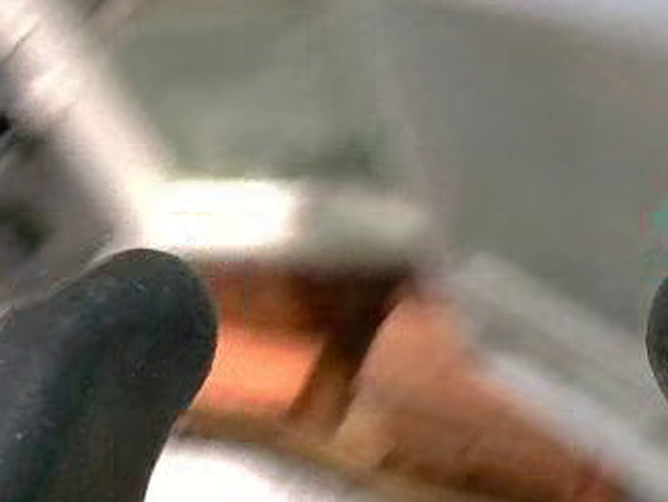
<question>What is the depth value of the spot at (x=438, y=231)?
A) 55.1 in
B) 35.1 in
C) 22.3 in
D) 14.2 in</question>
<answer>C</answer>
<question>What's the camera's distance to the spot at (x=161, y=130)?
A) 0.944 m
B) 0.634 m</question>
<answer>A</answer>
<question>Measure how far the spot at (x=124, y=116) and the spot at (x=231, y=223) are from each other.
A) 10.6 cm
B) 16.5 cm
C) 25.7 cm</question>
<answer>B</answer>
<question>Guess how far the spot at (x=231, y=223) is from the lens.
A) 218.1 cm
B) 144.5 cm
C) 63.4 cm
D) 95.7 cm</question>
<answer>D</answer>
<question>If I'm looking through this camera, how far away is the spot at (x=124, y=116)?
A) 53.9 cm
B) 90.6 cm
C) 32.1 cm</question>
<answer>B</answer>
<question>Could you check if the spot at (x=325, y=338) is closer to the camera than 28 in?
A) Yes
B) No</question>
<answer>B</answer>
